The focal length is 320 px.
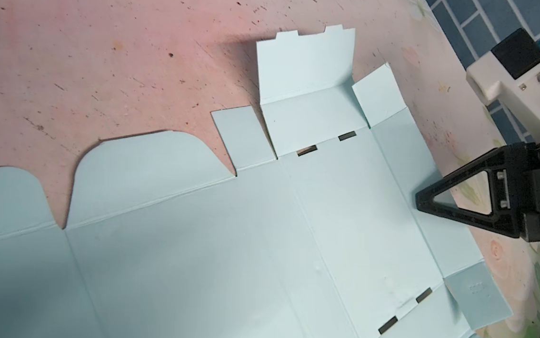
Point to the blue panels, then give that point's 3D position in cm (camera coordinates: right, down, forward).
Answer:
[213,259], at (-3.4, 5.3, 20.3)

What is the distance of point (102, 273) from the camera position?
0.574ft

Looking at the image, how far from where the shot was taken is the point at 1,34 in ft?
0.669

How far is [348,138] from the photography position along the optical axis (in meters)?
0.296

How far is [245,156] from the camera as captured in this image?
0.244 metres

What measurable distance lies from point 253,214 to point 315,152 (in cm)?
8.1

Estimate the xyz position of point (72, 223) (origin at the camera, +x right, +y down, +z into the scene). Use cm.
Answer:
(-10.0, 2.7, 17.9)

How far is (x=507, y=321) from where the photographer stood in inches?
12.61

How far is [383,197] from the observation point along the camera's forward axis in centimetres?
28.6

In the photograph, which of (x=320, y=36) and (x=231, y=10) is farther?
(x=231, y=10)

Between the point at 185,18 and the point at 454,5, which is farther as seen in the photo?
the point at 454,5

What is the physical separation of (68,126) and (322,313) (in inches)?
7.53

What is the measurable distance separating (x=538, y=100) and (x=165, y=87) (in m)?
0.274

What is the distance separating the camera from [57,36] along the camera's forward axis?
218 mm

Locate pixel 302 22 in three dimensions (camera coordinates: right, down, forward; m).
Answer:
(0.036, -0.142, 0.346)

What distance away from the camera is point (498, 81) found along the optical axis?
0.763 feet

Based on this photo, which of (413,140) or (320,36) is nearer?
(320,36)

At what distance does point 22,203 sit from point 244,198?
11.7 centimetres
